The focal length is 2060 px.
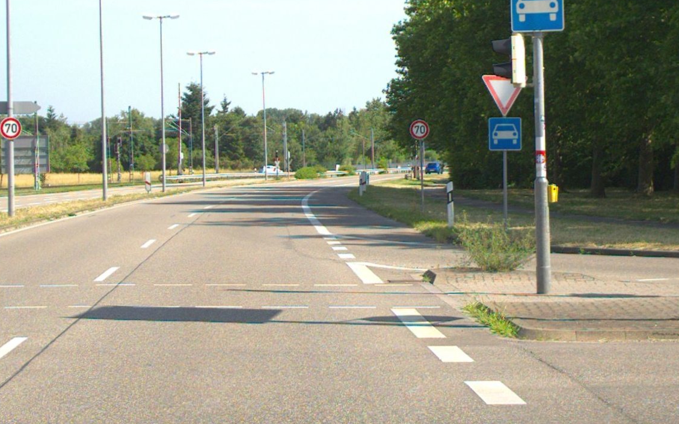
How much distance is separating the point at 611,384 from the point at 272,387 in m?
2.33

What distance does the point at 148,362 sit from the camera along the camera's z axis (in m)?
15.7

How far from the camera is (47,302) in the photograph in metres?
22.3

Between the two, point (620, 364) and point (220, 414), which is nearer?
point (220, 414)

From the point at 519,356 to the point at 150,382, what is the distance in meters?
3.52

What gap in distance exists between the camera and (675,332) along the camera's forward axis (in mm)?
17603

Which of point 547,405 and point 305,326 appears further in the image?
point 305,326

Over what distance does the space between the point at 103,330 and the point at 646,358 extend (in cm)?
520

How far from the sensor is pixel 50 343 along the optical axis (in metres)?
17.3

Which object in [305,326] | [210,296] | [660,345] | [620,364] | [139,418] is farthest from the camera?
[210,296]

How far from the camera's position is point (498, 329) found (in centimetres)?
1906

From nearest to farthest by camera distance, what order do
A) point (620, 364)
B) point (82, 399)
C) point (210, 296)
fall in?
point (82, 399) → point (620, 364) → point (210, 296)

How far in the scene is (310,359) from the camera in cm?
1608

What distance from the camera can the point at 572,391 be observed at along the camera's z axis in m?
13.8

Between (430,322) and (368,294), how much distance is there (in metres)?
4.37

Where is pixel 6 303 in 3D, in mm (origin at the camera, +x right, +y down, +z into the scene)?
(-3626, 987, 22329)

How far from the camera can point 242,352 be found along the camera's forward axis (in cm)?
1675

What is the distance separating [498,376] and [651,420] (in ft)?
8.83

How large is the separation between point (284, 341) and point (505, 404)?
15.8ft

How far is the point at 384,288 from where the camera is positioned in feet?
83.2

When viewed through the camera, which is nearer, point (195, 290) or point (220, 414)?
point (220, 414)

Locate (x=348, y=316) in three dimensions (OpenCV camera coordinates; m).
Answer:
(0.09, 1.04, 20.68)

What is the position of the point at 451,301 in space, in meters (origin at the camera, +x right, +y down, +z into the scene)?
(1.23, 0.97, 22.55)
